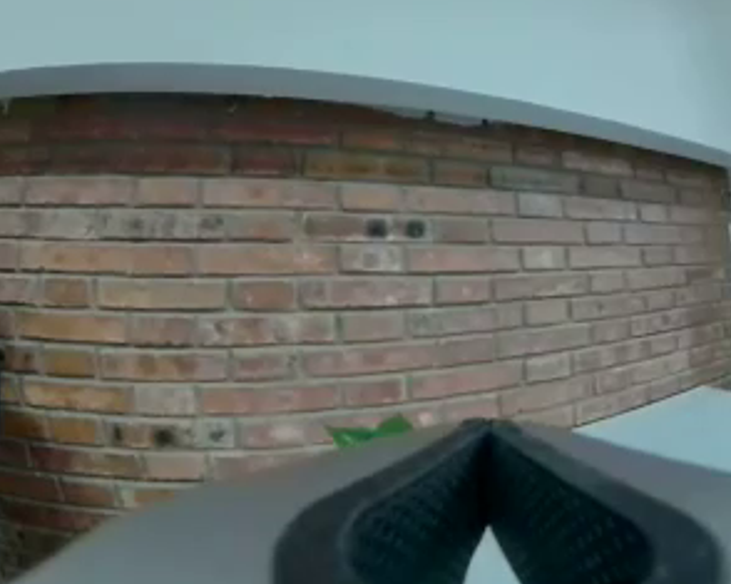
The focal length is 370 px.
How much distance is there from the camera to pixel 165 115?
647 mm

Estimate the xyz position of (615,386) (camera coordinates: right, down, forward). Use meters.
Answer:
(0.557, 0.241, 0.734)

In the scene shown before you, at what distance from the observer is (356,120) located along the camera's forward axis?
68.1 cm

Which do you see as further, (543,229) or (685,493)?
(543,229)

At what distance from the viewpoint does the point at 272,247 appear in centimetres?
66.9

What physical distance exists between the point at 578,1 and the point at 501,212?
0.530 metres

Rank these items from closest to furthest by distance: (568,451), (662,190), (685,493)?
1. (685,493)
2. (568,451)
3. (662,190)

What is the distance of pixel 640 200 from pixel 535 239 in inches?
13.87

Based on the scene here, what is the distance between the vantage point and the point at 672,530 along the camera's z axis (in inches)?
1.80

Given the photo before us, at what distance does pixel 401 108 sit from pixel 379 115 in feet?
0.156

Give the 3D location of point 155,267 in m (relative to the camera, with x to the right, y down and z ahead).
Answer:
(-0.361, -0.034, 0.651)

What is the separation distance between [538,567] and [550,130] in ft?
2.838

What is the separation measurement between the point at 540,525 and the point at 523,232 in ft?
2.360

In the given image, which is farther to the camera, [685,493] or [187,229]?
[187,229]

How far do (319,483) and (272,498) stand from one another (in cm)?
1.1

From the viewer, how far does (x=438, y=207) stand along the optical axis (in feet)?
2.289

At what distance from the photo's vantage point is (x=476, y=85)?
22.18 inches

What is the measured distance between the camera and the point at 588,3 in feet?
1.922

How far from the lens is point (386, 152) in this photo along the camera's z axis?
68.8 cm

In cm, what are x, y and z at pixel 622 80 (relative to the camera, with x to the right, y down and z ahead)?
(53.2, -46.1, 59.5)

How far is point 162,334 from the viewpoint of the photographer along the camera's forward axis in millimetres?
651

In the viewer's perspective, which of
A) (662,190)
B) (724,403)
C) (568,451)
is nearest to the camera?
(568,451)

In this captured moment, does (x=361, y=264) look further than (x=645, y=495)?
Yes
